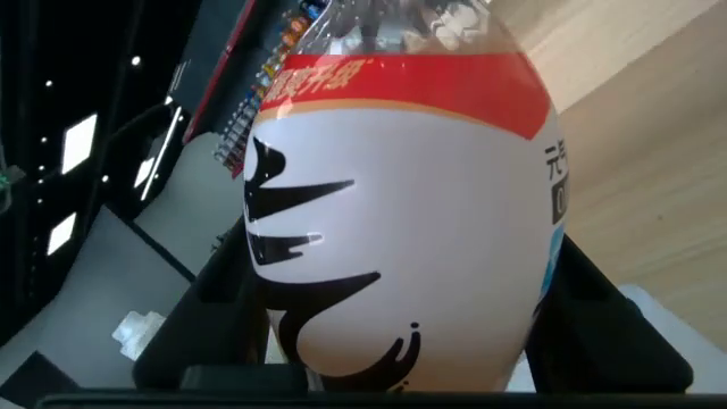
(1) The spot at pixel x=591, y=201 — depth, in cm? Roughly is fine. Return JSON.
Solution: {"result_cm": 30}
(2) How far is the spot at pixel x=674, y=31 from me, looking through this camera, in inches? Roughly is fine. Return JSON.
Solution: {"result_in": 14}
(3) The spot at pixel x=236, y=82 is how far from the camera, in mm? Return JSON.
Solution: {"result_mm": 2039}
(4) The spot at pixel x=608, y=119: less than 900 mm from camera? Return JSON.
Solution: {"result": true}
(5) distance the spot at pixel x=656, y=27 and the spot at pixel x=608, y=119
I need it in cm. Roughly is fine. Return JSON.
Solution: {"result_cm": 10}
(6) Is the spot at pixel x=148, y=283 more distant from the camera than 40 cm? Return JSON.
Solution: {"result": true}
